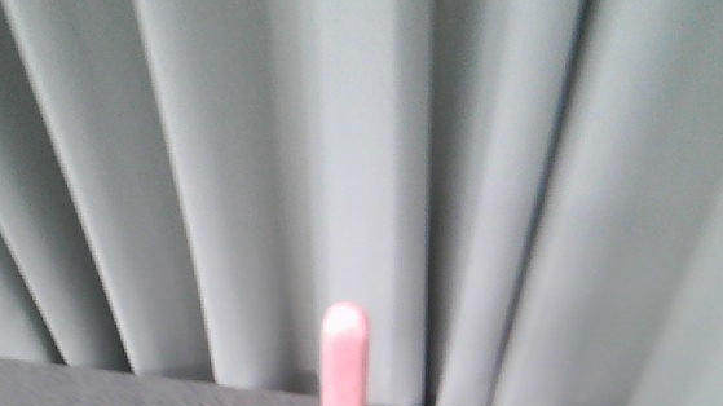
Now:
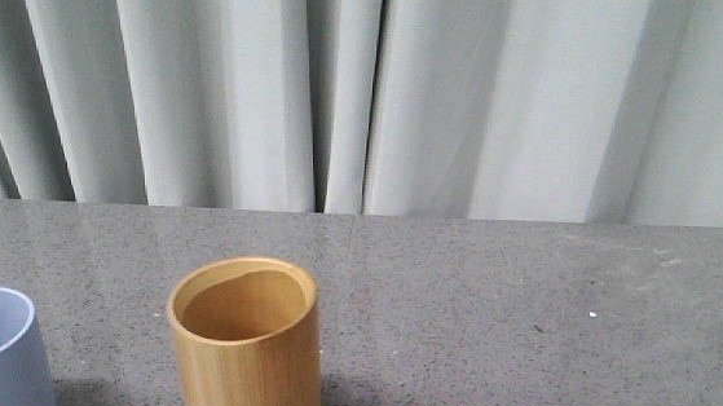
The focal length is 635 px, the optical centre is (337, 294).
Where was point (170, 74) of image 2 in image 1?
[246, 247]
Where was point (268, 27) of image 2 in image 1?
[380, 211]
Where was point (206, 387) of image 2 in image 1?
out of view
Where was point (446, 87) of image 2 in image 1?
[629, 283]
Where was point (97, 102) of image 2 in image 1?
[155, 265]
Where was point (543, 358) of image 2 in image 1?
out of view
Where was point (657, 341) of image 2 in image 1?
out of view
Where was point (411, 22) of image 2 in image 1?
[592, 215]
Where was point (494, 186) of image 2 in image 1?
[678, 389]
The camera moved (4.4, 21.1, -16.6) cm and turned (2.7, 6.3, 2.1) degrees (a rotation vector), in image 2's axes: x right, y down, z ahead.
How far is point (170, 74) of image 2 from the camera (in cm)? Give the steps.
Match in image 1: (246, 247)
Lens distortion: small
Without the rotation = (246, 247) rotated by (-2.7, -6.3, -2.1) degrees = (172, 281)
Disparity in y = 281 - 74 = 207 px
Pixels from centre = 281 - 294 = -13 px
Depth = (focal length · move down - pixels from centre · move ahead) / disparity = (635 · 21.1 - (-13) · (-16.6)) / 207 = (13398.5 - 215.8) / 207 = 13182.7 / 207 = 63.7 cm
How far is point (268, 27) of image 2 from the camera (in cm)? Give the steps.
Match in image 1: (380, 211)
Lens distortion: small
Without the rotation = (380, 211) rotated by (-2.7, -6.3, -2.1) degrees = (308, 241)
Disparity in y = 241 - 27 = 214 px
Pixels from centre = 241 - 294 = -53 px
Depth = (focal length · move down - pixels from centre · move ahead) / disparity = (635 · 21.1 - (-53) · (-16.6)) / 214 = (13398.5 - 879.8) / 214 = 12518.7 / 214 = 58.5 cm
